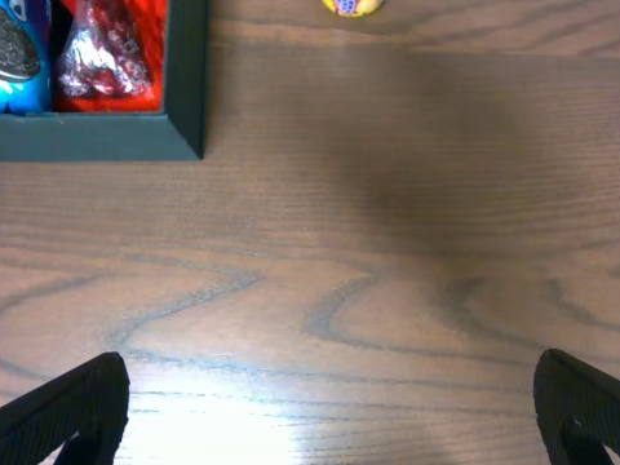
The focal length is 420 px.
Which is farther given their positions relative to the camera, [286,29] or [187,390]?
[286,29]

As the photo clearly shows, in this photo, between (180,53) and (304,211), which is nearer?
(180,53)

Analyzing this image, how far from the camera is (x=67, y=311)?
0.966ft

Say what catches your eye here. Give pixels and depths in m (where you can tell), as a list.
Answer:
- wood-grain table (434,258): 0.301 m
- yellow packet (349,5)

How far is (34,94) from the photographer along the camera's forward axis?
25.6 centimetres

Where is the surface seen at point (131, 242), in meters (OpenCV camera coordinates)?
(-0.127, 0.007, 0.303)

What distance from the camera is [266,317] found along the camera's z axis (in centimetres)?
29.4

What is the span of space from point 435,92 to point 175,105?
0.195 meters

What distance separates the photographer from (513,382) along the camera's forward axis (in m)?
0.287

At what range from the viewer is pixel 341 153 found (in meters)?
0.314

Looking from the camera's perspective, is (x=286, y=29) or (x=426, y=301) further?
(x=286, y=29)

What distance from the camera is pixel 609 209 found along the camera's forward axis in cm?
30.7

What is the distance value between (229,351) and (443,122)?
0.232m

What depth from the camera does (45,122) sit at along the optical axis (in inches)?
9.43

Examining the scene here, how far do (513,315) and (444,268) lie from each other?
0.059m

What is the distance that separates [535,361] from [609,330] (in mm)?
60

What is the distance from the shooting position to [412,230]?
1.000ft

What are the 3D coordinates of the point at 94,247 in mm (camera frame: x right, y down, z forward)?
(-152, 10, 302)
